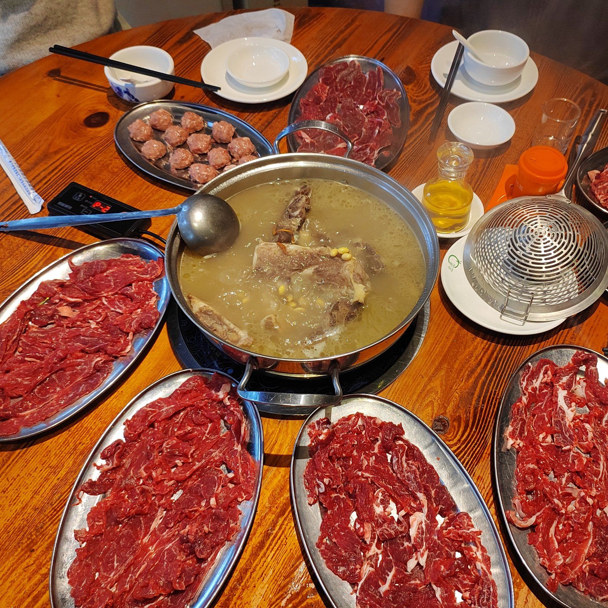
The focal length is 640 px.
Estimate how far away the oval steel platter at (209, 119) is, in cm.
92.2
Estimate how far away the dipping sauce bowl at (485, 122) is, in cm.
98.7
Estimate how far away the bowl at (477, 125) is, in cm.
98.7
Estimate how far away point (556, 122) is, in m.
0.912
